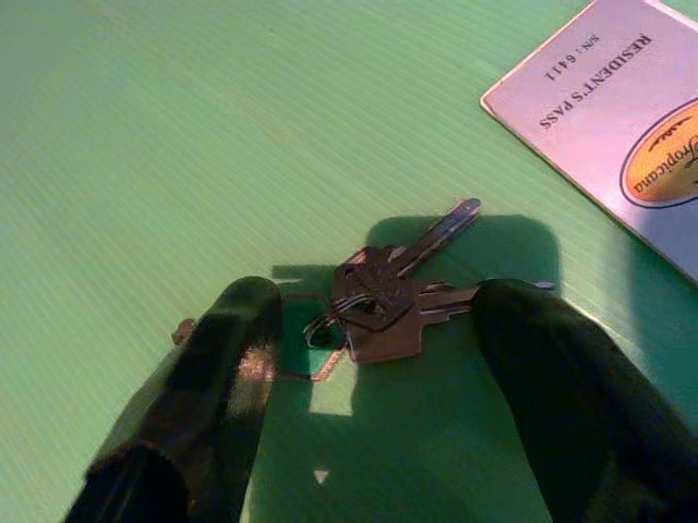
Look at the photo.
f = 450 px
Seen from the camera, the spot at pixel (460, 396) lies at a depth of 10.1 cm.
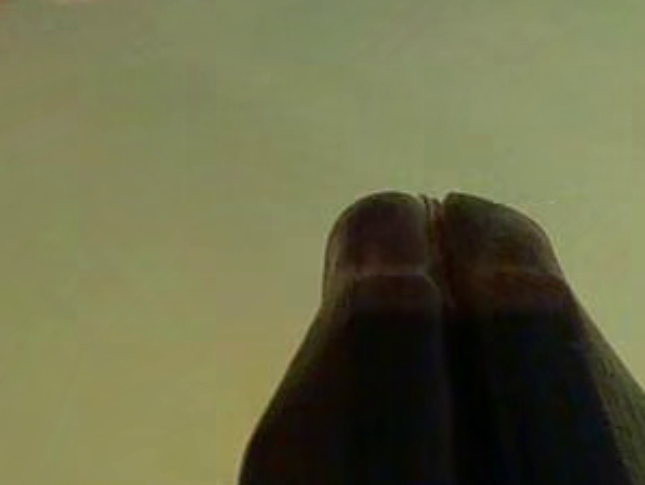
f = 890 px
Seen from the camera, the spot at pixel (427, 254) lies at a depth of 7.8 cm.
